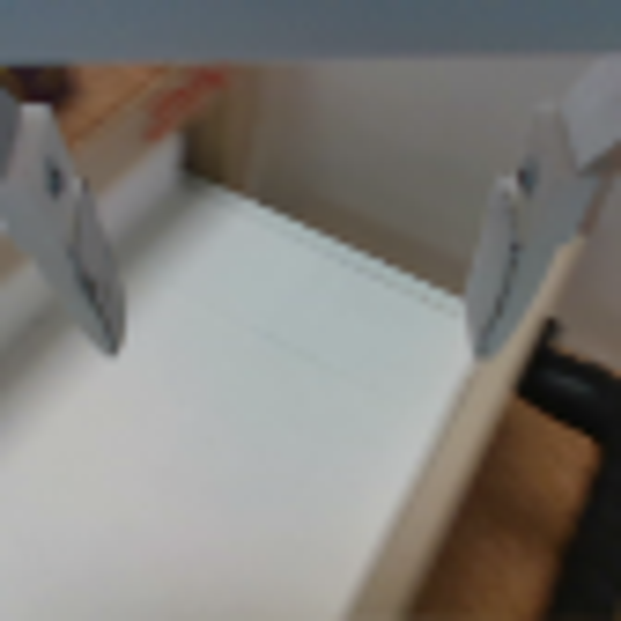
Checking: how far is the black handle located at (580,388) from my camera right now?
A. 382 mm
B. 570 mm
A.
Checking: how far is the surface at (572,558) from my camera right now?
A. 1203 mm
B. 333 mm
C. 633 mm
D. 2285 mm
B.
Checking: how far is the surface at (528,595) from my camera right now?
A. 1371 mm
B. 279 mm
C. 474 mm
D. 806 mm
C.
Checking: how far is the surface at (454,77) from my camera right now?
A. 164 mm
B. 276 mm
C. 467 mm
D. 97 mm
C.
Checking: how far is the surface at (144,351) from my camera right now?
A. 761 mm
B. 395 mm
B.
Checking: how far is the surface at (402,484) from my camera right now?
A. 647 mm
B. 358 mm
B.
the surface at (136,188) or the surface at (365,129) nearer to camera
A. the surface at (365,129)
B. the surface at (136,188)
B.
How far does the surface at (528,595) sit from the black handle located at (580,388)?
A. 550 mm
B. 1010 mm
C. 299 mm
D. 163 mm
D.
